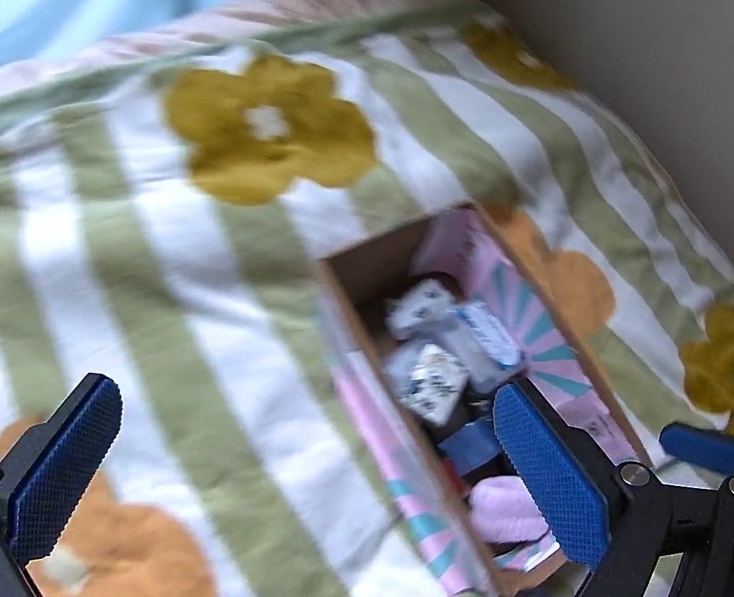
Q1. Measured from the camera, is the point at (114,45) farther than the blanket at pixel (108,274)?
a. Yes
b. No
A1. a

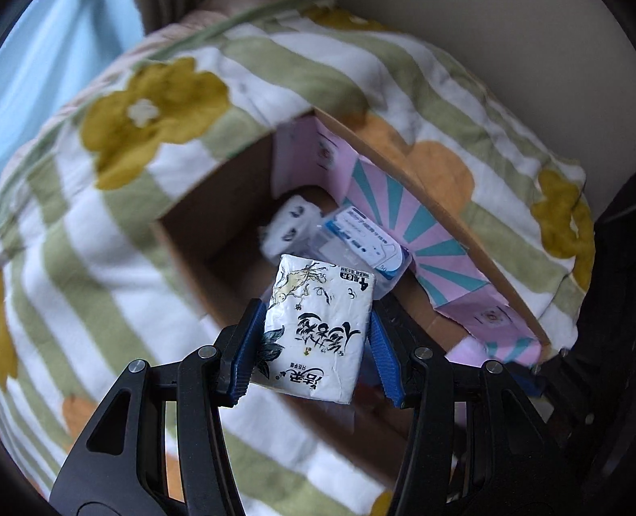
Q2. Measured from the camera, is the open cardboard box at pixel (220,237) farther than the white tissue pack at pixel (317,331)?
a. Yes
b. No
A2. a

